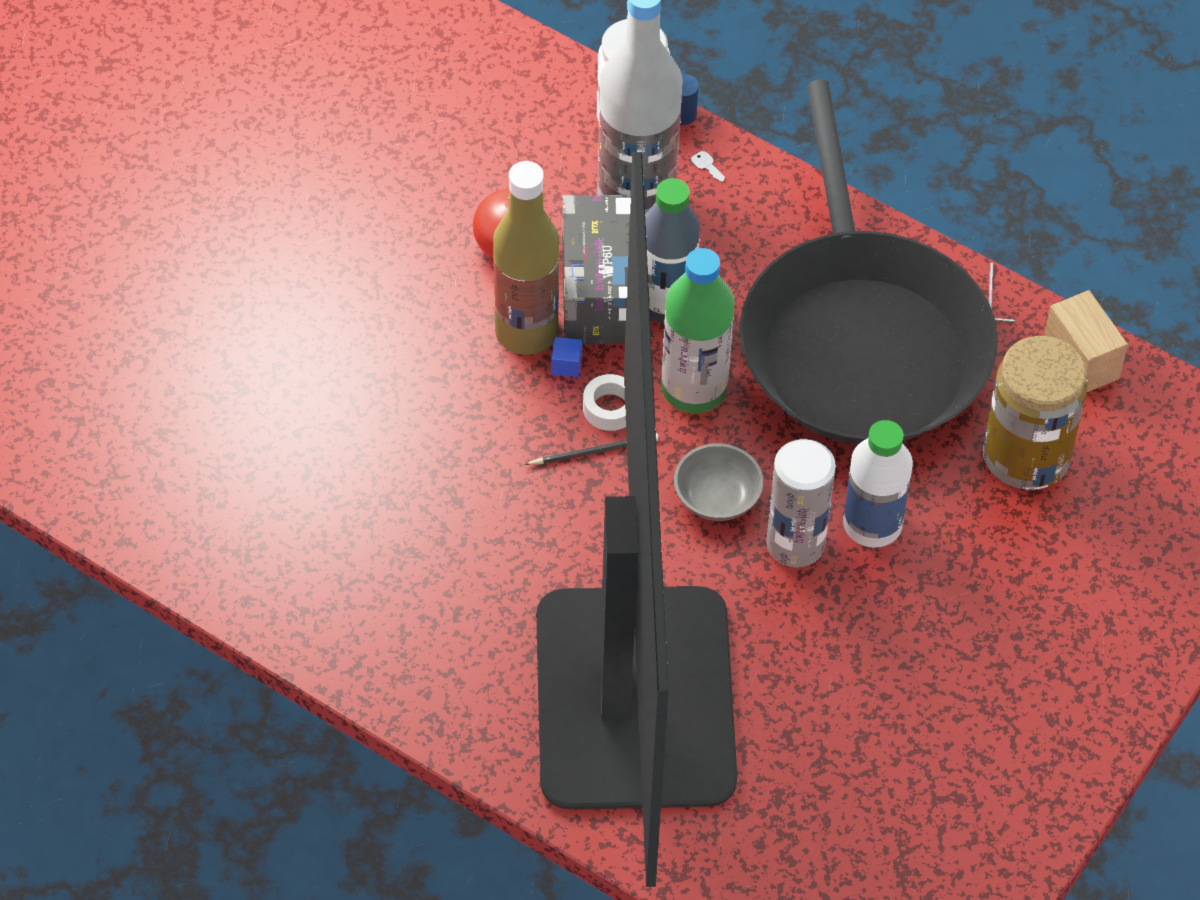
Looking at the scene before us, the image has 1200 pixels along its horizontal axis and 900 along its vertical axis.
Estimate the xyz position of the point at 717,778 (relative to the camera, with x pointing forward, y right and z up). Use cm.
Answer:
(293.9, 10.1, -28.3)

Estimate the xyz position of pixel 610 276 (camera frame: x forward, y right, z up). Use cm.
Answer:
(316.3, 1.0, 16.1)

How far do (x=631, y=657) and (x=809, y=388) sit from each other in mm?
414

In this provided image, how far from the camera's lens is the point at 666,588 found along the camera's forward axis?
3046mm

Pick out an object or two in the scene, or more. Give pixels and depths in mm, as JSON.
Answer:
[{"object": "can", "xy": [800, 503], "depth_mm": 2983}, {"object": "jar", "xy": [1035, 412], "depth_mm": 3024}]

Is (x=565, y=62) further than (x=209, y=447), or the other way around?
(x=565, y=62)

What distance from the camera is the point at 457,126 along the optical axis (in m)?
3.356

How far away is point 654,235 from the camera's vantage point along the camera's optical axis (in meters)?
3.128

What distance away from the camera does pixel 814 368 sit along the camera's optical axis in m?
3.193

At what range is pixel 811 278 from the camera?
3.240 metres

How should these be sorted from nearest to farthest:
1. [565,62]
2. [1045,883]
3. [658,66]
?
1. [1045,883]
2. [658,66]
3. [565,62]

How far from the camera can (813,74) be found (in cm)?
445.5

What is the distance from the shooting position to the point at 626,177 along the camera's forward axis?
321.2cm

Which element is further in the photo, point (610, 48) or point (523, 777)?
point (610, 48)

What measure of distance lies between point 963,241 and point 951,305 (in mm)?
1096

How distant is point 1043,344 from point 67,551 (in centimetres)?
89.6

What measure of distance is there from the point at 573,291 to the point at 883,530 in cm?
36.5

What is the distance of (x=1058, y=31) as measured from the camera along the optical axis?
450.4 cm
